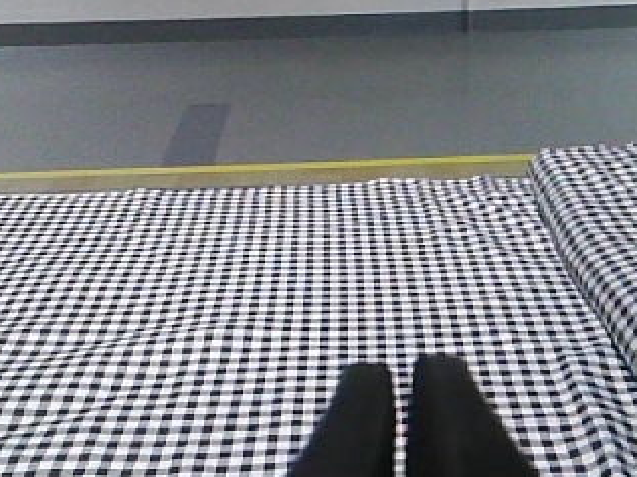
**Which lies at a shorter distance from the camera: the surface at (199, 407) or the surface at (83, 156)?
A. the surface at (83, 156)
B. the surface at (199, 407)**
B.

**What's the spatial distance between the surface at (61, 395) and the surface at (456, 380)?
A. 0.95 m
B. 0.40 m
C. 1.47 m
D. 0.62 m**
A.

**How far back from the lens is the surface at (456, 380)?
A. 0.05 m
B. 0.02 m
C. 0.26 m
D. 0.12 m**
D.

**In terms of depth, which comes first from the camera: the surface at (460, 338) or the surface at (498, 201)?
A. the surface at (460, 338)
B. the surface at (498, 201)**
A.

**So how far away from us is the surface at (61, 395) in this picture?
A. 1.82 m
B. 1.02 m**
B.

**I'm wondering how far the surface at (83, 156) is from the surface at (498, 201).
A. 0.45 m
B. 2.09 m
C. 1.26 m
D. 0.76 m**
B.

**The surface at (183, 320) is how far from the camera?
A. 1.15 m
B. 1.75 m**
A.

